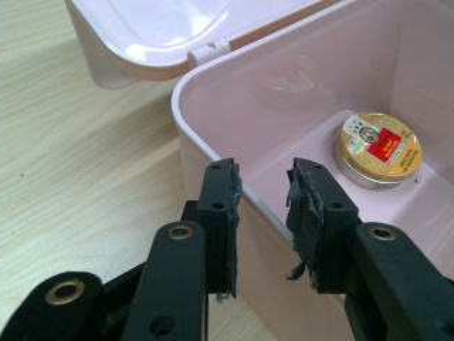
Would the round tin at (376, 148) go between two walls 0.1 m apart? yep
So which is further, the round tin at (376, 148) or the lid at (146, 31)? the round tin
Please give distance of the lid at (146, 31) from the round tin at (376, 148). approx. 0.197 m
